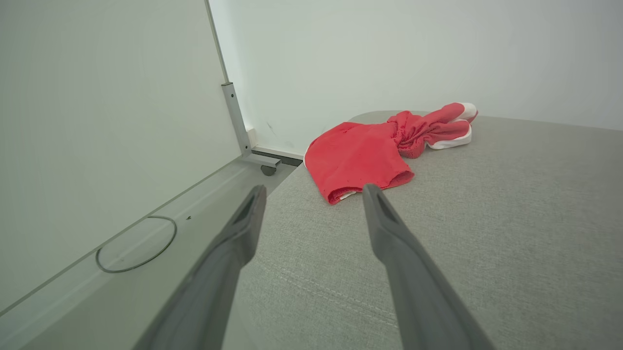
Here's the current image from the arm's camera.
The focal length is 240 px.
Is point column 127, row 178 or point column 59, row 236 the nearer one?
Point column 59, row 236.
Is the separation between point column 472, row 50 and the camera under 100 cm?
Yes.
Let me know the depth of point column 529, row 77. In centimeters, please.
55.2 cm.
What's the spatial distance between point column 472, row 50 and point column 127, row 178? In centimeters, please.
100.8 cm.
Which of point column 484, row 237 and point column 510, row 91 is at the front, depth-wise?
Point column 484, row 237.
